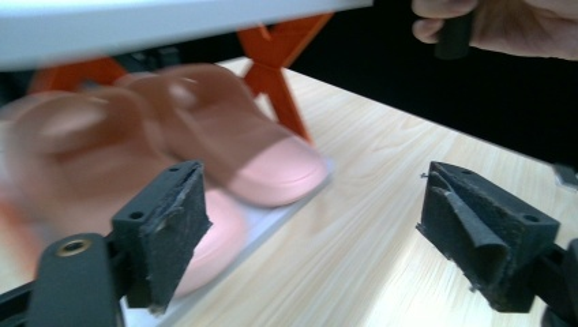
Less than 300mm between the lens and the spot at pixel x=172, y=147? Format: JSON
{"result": true}

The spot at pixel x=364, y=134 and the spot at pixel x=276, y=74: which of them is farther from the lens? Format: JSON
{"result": "spot at pixel x=364, y=134"}

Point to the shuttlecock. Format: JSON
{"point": null}

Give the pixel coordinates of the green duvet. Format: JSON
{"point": null}

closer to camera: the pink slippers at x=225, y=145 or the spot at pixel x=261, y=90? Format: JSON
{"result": "pink slippers at x=225, y=145"}

